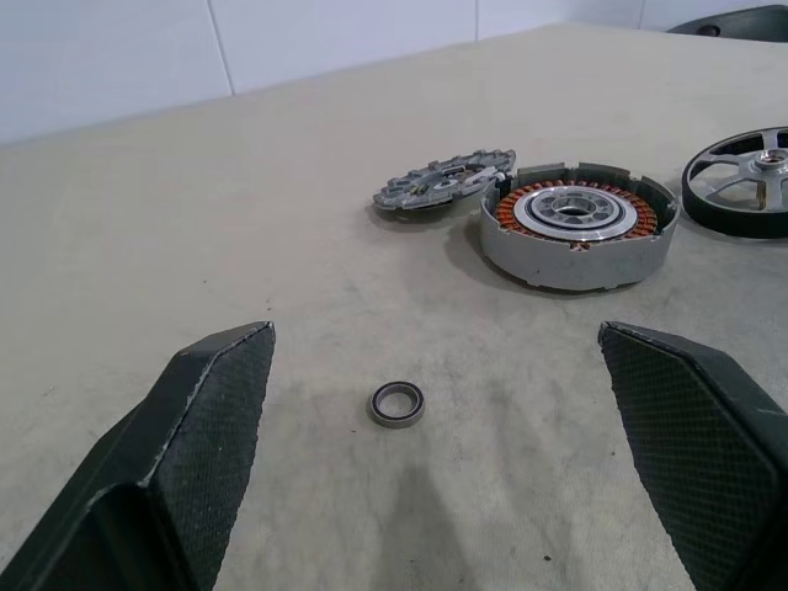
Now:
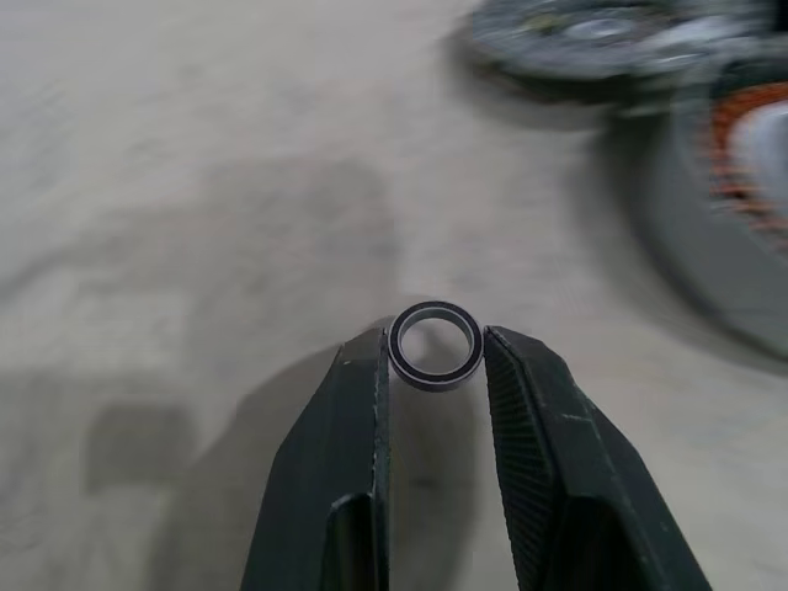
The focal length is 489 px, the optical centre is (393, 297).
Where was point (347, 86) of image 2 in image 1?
[452, 296]
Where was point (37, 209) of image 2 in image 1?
hidden
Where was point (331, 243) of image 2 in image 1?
[455, 399]
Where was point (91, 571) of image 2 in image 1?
out of view
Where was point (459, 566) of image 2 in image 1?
out of view
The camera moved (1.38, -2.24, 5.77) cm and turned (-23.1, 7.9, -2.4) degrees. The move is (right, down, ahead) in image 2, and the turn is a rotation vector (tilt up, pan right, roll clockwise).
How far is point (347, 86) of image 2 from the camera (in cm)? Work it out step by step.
Match in image 1: (452, 296)
Lens distortion: small
Corrected for the turn = (452, 296) rotated by (23.1, -7.9, 2.4) degrees = (390, 89)
Disparity in x = 390 - 347 = 43 px
Pixels from centre = 390 - 393 = -3 px
Depth = (focal length * move right - pixels from centre * move ahead) / disparity = (489 * 1.38 - (-3) * 5.77) / 43 = (674.82 - (-17.31)) / 43 = 692.13 / 43 = 16.1 cm
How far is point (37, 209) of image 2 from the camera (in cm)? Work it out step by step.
Match in image 1: hidden, so can't triangulate
Estimated depth ~ 13.3 cm
